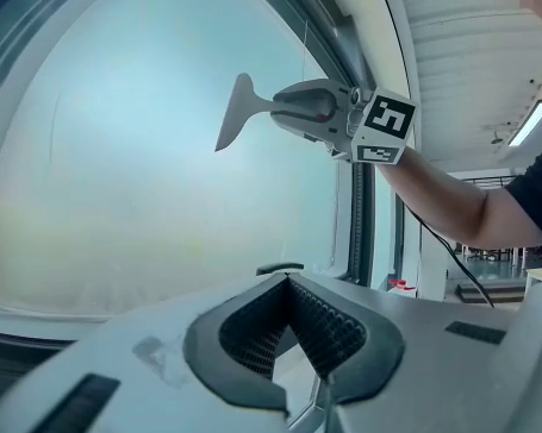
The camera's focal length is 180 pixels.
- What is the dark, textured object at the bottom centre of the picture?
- It is a pair of gripper fingers with ridged inner surfaces.
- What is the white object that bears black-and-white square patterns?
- It is a block of fiducial markers attached to the handheld device.
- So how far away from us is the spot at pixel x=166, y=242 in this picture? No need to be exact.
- ~23 cm
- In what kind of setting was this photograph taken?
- Indoors, beside a large window.
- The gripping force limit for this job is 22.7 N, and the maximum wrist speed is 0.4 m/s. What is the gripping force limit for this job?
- The gripping force limit is 22.7 N.
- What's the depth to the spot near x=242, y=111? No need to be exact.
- ~24 cm
